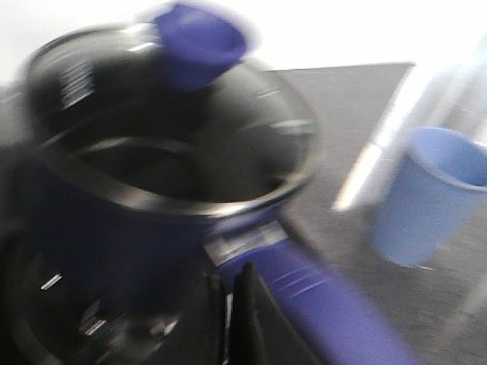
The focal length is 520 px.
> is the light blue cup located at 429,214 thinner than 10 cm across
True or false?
true
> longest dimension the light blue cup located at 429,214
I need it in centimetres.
about 12.6 cm
